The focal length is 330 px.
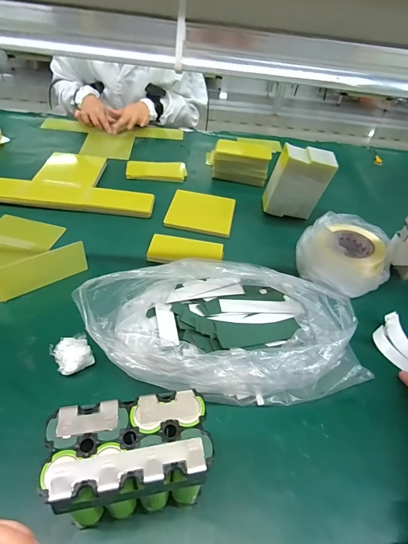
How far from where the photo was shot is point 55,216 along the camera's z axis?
691 millimetres

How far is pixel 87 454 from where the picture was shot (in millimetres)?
266

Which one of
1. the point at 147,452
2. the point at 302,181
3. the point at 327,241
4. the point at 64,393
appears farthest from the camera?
the point at 302,181

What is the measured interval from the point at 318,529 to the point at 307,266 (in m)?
0.39

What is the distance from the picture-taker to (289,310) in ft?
1.76

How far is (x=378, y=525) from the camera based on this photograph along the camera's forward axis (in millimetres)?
367

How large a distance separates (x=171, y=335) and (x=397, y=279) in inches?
18.20

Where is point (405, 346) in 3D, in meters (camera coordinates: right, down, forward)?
(0.322, 0.119, 0.524)

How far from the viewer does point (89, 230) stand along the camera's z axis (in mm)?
672

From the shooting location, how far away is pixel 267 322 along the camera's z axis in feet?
1.70

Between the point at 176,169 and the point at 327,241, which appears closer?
the point at 327,241

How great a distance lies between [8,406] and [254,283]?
391 mm

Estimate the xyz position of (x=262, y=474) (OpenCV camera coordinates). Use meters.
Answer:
(0.070, 0.242, 0.390)

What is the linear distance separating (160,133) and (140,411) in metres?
0.94

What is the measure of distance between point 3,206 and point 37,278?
27.1 centimetres

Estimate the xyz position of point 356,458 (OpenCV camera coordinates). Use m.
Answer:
(0.192, 0.235, 0.412)

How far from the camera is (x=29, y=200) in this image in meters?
0.70

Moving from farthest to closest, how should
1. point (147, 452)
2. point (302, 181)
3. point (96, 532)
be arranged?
1. point (302, 181)
2. point (96, 532)
3. point (147, 452)

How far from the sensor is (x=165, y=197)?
769 mm

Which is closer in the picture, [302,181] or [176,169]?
[302,181]

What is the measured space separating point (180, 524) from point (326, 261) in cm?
44.6

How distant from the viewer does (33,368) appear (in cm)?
46.5

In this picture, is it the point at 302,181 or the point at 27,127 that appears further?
the point at 27,127
